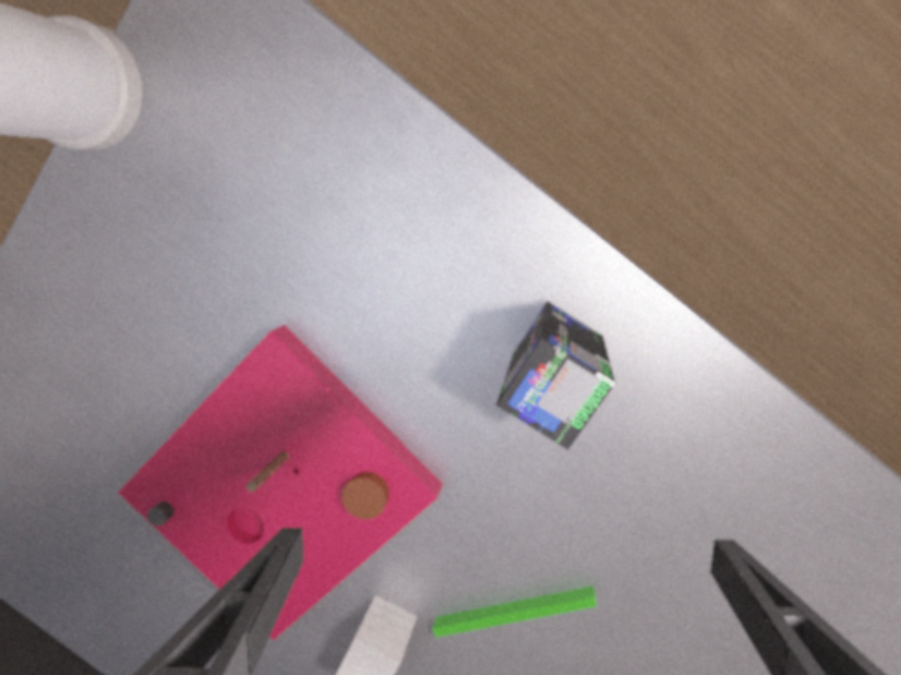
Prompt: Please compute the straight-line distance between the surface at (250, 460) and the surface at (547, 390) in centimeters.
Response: 26.9 cm

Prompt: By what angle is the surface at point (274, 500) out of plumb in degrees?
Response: 90°

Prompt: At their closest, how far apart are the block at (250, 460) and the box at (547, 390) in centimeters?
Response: 11.5 cm

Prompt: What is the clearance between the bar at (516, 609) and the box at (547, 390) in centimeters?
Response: 16.7 cm

